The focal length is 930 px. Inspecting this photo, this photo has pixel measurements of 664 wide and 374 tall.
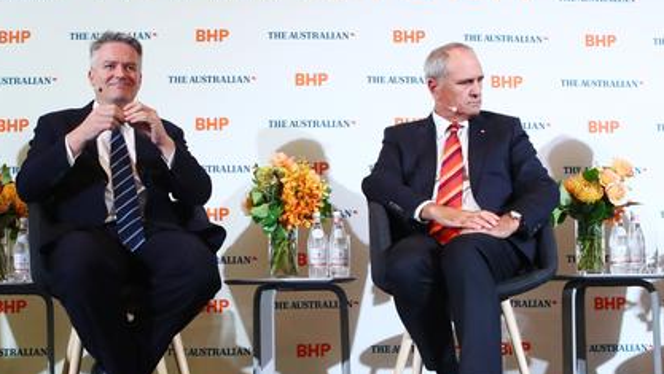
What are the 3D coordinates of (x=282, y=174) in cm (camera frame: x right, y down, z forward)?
(-20, -5, 373)

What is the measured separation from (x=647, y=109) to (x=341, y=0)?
1596 millimetres

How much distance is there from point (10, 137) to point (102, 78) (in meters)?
1.26

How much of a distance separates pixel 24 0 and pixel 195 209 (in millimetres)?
1704

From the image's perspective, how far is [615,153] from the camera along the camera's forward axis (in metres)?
4.55

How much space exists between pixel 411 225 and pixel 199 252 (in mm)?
786

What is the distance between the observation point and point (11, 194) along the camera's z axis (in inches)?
148

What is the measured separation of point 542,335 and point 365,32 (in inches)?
66.6

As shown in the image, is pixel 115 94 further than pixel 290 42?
No

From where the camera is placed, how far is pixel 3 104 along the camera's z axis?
4385 mm

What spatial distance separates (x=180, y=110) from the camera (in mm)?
4431

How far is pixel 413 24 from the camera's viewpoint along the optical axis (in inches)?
178

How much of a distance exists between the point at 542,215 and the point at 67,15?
2532 millimetres

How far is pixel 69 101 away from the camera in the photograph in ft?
14.4

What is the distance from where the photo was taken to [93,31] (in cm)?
444

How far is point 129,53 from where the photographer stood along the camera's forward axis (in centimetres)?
336

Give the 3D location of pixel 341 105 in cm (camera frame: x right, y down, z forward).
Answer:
(5, -39, 448)

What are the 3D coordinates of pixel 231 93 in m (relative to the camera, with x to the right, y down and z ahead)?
(-0.48, -0.45, 4.46)

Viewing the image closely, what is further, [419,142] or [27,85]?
[27,85]

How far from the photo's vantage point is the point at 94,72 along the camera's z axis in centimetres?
338
